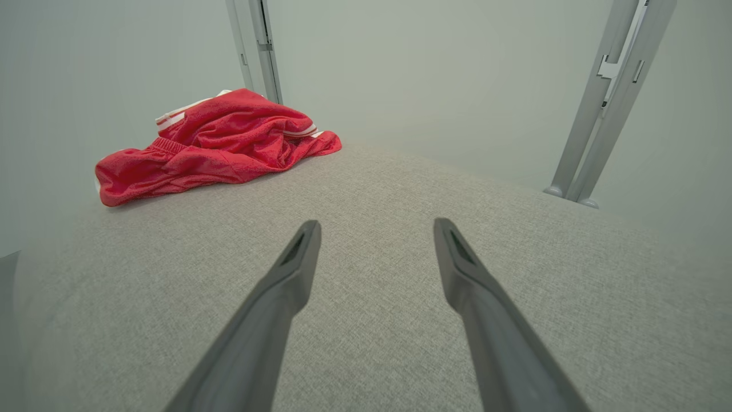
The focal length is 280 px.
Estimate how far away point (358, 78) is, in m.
0.842
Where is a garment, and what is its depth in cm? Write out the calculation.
Position in the image: (235, 138)
Edges: (97, 175), (306, 115)
Size in pixels = sqrt((306 - 97)^2 + (175 - 115)^2) = 217 px
True size: about 27.6 cm
Distance from the camera = focal length * true size / size in pixels = 280 * 27.6 / 217 = 35.6 cm
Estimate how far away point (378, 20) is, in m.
0.719
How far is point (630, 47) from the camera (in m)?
0.447
